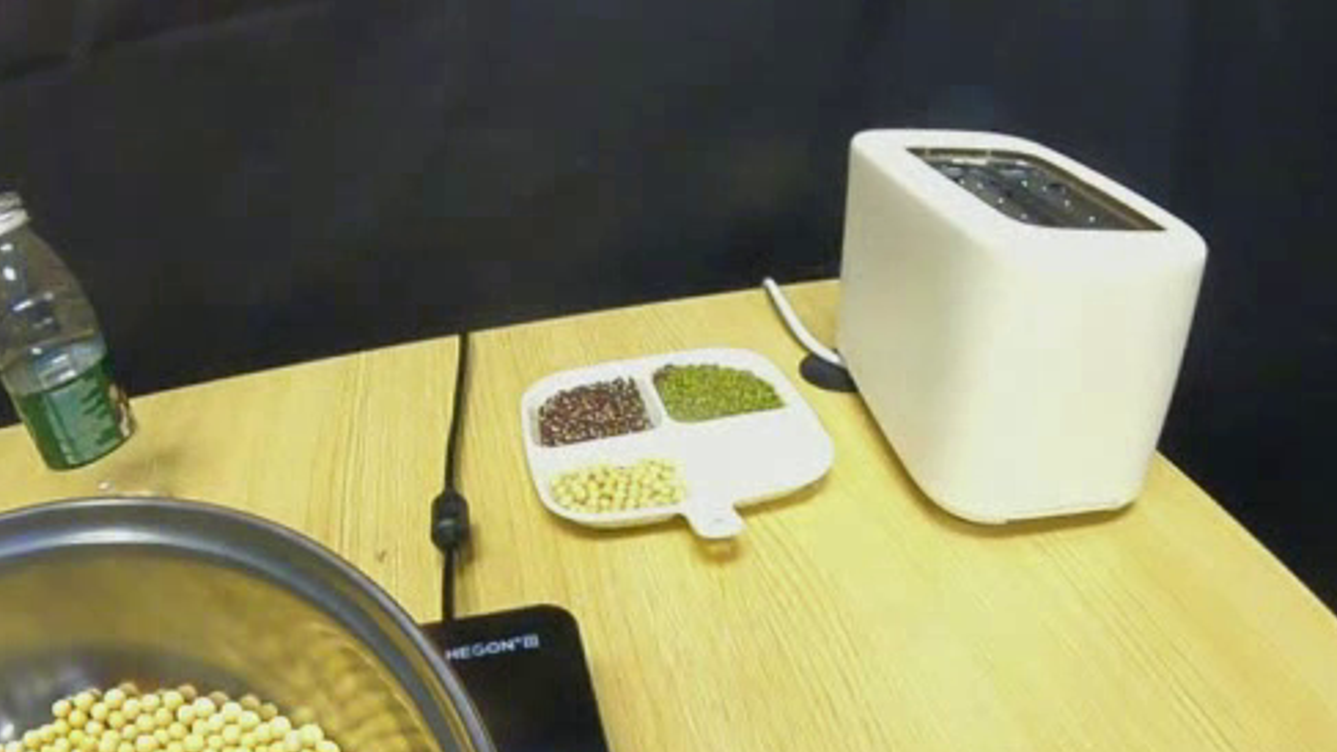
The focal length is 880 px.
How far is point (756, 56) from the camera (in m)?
0.626
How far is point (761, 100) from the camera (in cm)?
65.2
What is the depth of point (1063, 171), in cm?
40.7
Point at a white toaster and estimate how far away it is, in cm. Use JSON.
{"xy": [1019, 270], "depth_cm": 31.6}
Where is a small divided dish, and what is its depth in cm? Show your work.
Position in the image: (750, 454)
Edge pixels: (530, 472), (820, 426)
Size in the image = √((820 - 530)² + (472 - 426)²) = 294 px
Real size ≈ 16.4 cm
Distance = focal length × real size / size in the image = 880 × 16.4 / 294 = 49.1 cm
